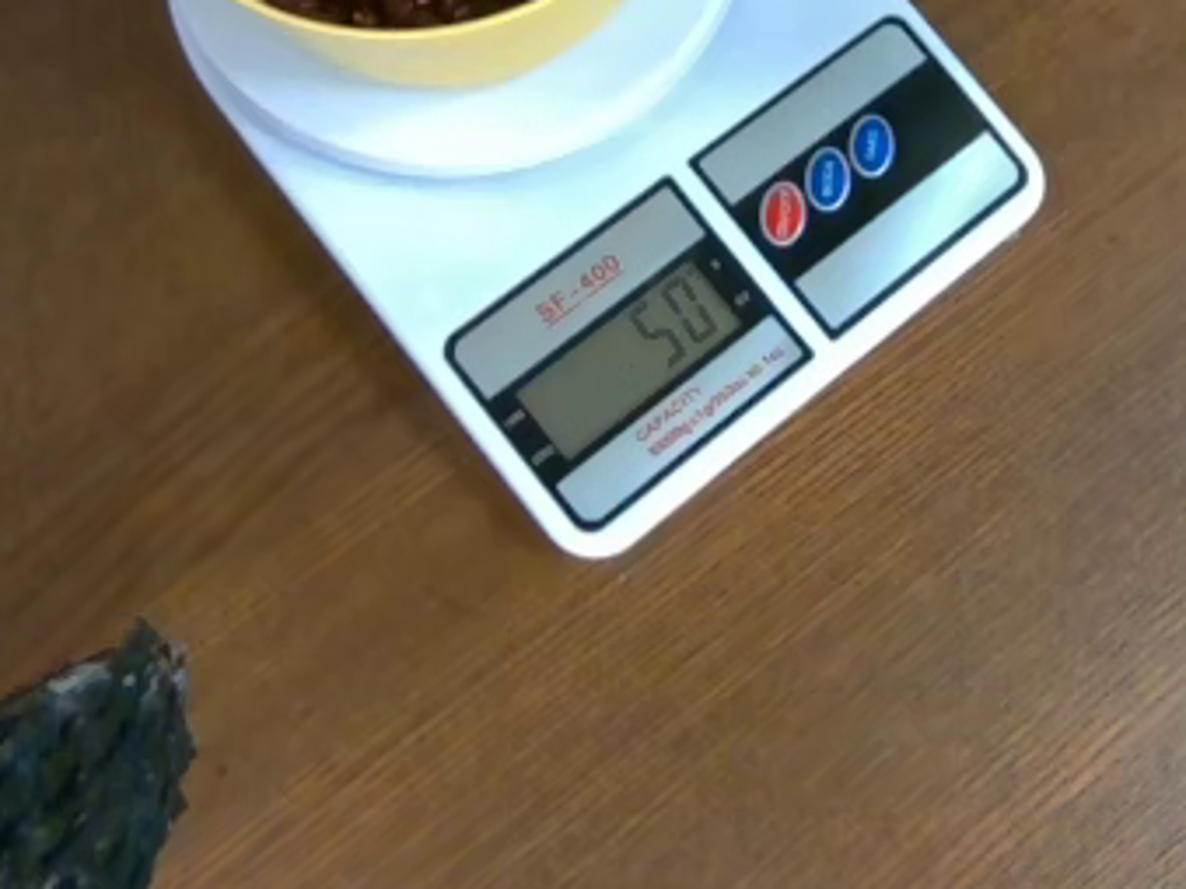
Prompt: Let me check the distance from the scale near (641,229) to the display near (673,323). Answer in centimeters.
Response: 2.4 centimeters

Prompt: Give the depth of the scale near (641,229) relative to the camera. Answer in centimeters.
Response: 27.2 centimeters

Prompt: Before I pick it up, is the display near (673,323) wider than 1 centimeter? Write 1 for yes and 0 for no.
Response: 1

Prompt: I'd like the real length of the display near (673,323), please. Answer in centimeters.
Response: 5.2 centimeters

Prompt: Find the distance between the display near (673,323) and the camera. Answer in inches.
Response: 10.6 inches

